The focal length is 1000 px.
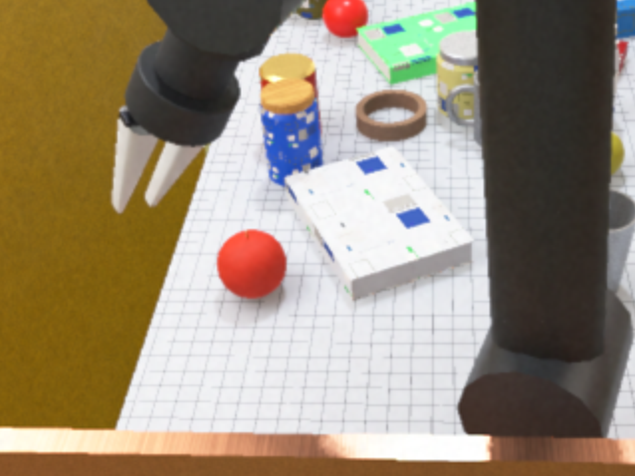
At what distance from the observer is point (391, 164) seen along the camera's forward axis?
122.9 cm

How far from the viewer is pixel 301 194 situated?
3.924 ft

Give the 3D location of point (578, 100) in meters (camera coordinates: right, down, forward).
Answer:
(0.153, -0.081, 0.585)

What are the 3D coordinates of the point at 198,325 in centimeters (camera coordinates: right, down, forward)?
(-12.7, 9.3, 107.7)

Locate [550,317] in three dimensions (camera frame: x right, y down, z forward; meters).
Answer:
(0.159, 0.054, 0.686)

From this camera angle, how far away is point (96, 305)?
1.876 meters

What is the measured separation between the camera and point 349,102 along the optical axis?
1414 mm

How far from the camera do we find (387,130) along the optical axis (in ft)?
4.313

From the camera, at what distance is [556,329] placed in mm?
692

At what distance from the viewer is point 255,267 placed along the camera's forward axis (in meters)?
1.058

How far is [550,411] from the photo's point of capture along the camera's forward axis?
713 mm

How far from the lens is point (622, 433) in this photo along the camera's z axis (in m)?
0.915
